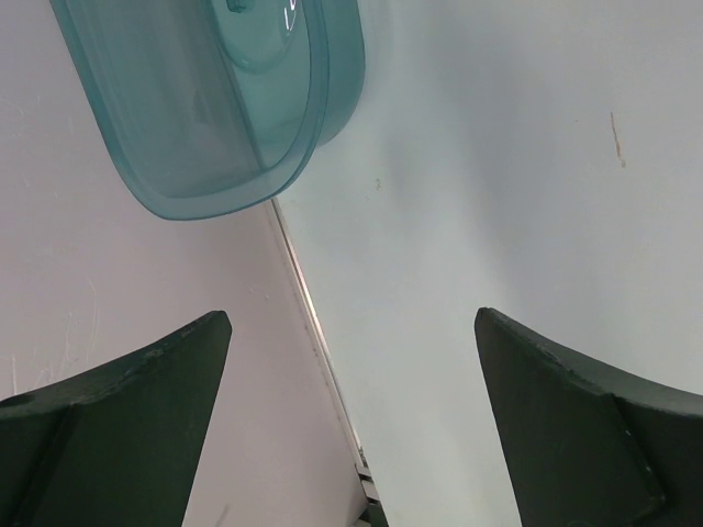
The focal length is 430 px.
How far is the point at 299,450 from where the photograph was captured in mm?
448

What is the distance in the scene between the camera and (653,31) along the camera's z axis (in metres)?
0.178

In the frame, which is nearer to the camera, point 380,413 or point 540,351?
point 540,351

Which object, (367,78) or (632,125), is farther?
(367,78)

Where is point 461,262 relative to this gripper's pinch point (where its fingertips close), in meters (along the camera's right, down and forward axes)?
(0.069, -0.020, 0.122)

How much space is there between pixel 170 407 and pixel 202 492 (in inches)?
12.98

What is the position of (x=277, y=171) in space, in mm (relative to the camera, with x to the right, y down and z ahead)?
(-42, -52, 233)

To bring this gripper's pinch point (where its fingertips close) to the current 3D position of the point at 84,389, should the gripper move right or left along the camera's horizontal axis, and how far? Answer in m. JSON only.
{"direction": "left", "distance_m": 0.049}

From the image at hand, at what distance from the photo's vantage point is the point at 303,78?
29.8 centimetres

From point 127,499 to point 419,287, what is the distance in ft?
0.772

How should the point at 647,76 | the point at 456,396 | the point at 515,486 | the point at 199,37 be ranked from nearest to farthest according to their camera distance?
the point at 515,486, the point at 647,76, the point at 456,396, the point at 199,37

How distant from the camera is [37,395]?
7.8 cm

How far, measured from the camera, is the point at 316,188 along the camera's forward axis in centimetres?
32.6

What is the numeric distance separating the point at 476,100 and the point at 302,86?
0.129 meters

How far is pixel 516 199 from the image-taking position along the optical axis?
237 millimetres

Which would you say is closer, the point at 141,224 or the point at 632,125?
the point at 632,125

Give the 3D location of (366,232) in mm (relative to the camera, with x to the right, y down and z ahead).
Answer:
(8, -25, 311)

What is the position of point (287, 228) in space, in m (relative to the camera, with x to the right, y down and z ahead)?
(-0.060, -0.034, 0.379)

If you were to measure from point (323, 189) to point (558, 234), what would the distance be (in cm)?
16.8

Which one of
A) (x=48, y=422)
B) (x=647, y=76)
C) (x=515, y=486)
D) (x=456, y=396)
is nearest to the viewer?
(x=48, y=422)

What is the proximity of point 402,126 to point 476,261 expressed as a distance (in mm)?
95

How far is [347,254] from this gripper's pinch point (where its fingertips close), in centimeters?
18.3

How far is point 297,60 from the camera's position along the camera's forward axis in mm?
296

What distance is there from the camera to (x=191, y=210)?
299mm

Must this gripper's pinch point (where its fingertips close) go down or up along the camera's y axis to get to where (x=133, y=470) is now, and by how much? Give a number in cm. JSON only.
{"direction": "down", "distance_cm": 2.3}

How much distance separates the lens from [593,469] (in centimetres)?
7.7

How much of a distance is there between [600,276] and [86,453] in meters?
0.233
